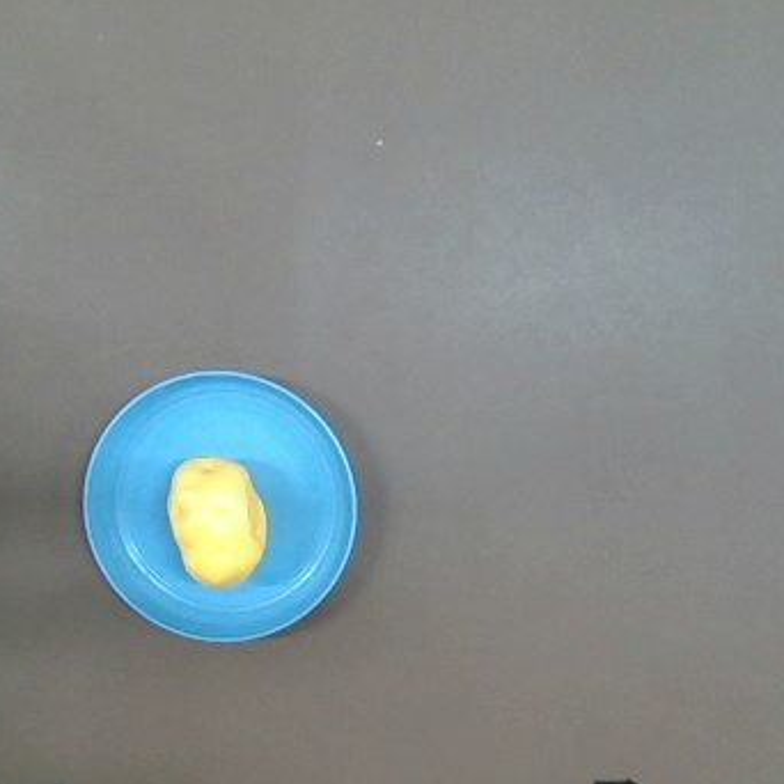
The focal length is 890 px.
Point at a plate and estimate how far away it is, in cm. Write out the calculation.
Pixel: (239, 416)
Edge pixels: (83, 506), (356, 506)
Size in pixels = 356 - 83 = 273 px
Physical size ≈ 19.9 cm
Depth = focal length · physical size / size in pixels = 890 · 19.9 / 273 = 64.9 cm
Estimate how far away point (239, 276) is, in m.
0.641
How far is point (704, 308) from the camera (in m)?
0.635
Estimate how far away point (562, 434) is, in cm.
65.0
